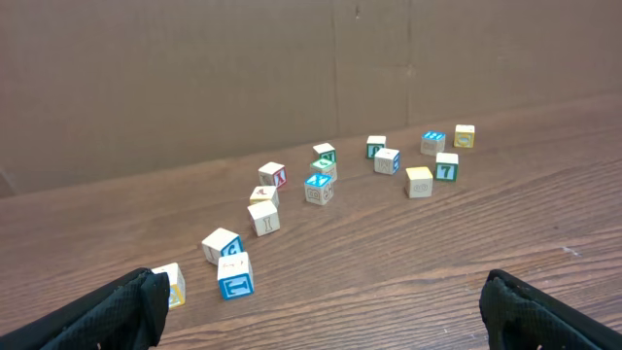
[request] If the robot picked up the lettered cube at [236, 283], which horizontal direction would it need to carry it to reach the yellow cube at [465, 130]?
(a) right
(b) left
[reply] (a) right
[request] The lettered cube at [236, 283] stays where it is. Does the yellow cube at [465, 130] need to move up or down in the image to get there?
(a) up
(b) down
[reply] (b) down
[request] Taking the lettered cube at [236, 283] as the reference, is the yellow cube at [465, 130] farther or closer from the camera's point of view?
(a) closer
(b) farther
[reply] (b) farther
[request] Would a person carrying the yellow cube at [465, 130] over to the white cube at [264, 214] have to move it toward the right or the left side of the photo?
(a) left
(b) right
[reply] (a) left
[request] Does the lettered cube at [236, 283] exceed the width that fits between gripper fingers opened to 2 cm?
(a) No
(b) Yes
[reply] (b) Yes
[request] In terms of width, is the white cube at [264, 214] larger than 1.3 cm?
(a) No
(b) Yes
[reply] (b) Yes
